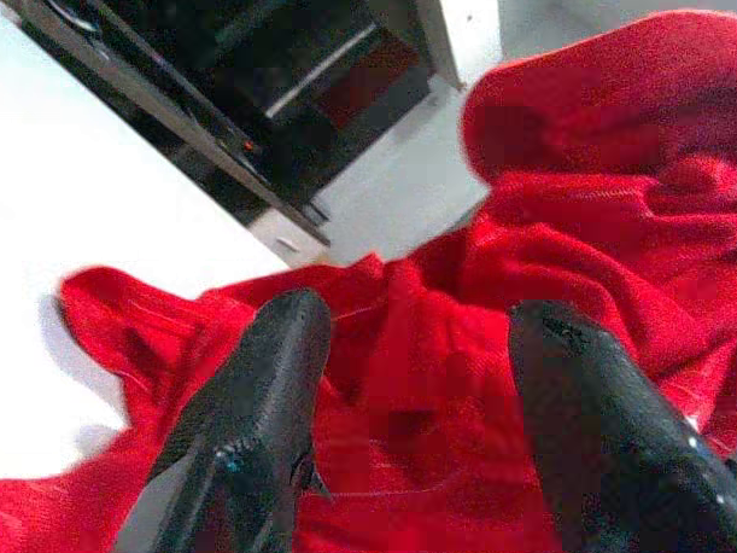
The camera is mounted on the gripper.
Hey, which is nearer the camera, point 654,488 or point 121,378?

point 654,488

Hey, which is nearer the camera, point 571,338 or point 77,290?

point 571,338

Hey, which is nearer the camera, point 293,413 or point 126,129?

point 293,413

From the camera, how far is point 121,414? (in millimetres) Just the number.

211

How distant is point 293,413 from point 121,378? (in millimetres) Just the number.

189

